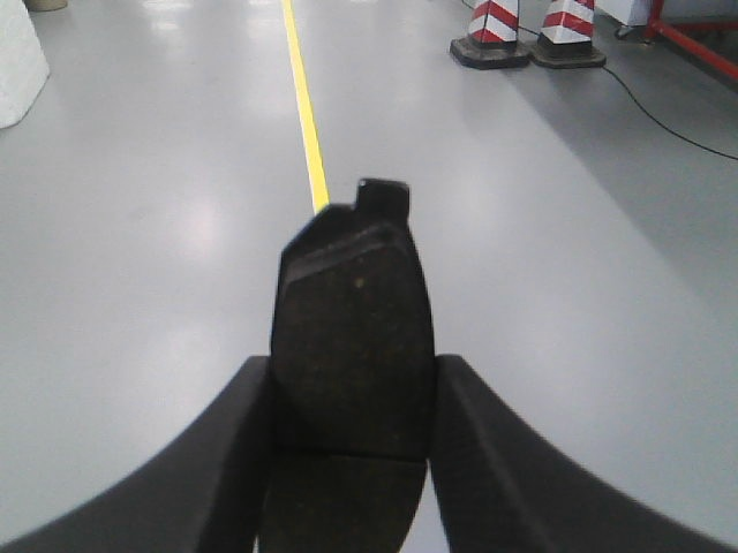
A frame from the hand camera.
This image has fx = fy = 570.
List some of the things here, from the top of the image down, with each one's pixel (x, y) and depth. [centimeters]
red metal frame: [656, 24]; 306.4 cm
red and white traffic cone: [490, 42]; 291.9 cm
red and white traffic cone: [564, 42]; 293.1 cm

